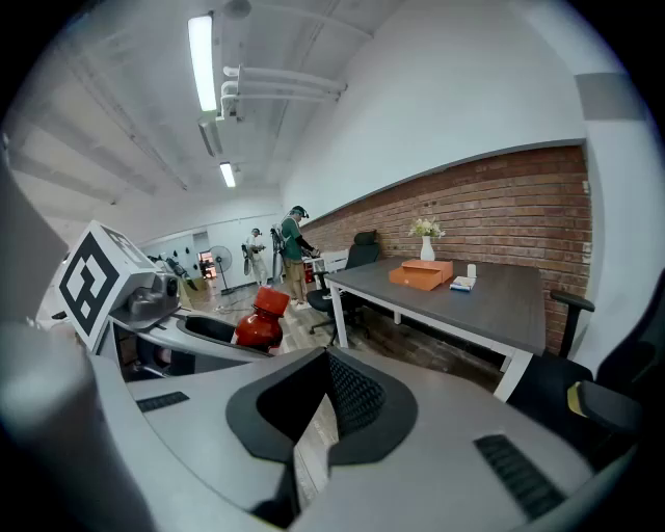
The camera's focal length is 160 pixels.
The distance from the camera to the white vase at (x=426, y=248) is 0.98 m.
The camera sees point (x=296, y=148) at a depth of 2.47 m.
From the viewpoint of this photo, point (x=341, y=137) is 1.46 m away.
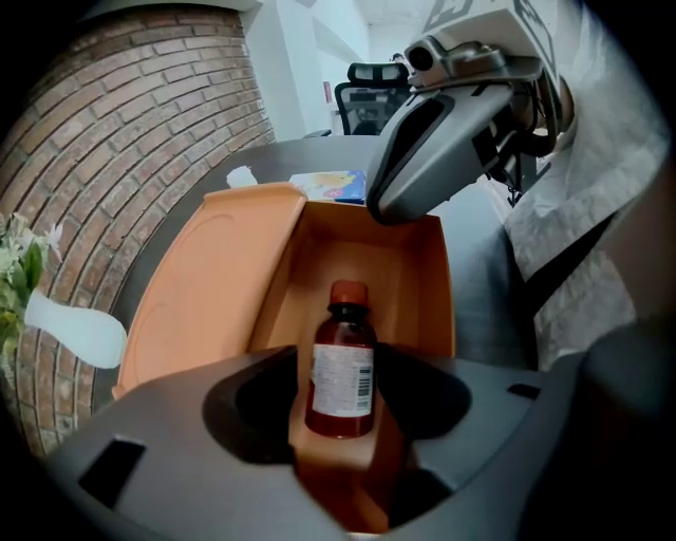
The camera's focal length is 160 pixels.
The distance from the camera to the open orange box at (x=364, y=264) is 0.16 m.
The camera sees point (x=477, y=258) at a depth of 0.16 m.
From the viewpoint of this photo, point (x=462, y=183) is 0.06 m away.
